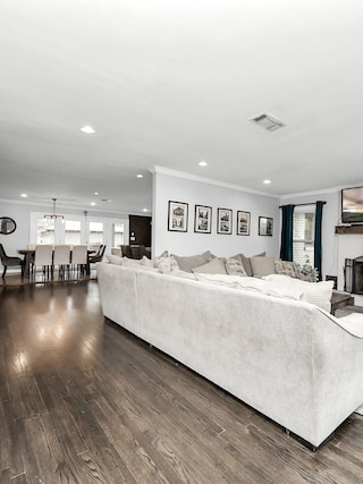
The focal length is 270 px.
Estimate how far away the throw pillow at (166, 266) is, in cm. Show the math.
Edge pixels: (155, 266), (179, 266)
Actual size ≈ 25.5 cm
Size in the image = 179 − 155 = 24 px
Depth = focal length × actual size ÷ size in the image = 270 × 25.5 ÷ 24 = 286.9 cm
